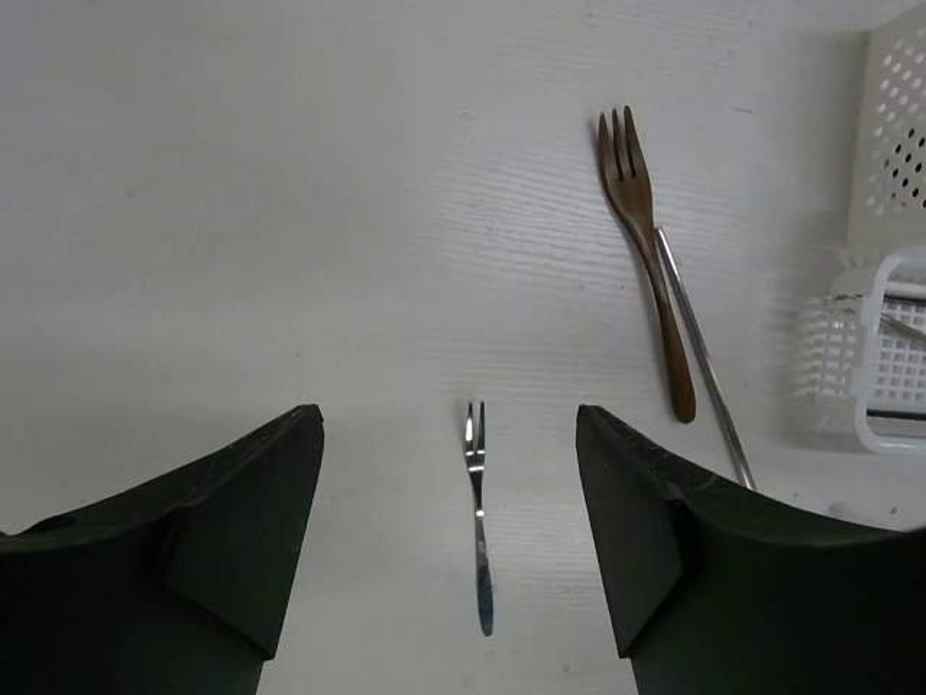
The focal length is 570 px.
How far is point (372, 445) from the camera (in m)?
0.276
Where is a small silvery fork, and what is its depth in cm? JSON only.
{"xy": [473, 445], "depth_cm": 28.5}
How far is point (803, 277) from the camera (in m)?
0.313
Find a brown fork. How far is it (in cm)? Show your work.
Pixel: (625, 177)
Opposite edges: (613, 130), (686, 421)
Size in the image = √((686 - 613)² + (421 - 130)²) = 300 px
Physical size ≈ 15.5 cm
Depth = focal length · physical size / size in the image = 570 · 15.5 / 300 = 29.4 cm
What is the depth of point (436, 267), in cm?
27.4
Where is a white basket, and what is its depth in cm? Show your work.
Pixel: (865, 384)
Opposite edges: (864, 268), (864, 445)
Size in the image = 445 - 268 = 177 px
Physical size ≈ 9.0 cm
Depth = focal length · physical size / size in the image = 570 · 9.0 / 177 = 29.0 cm
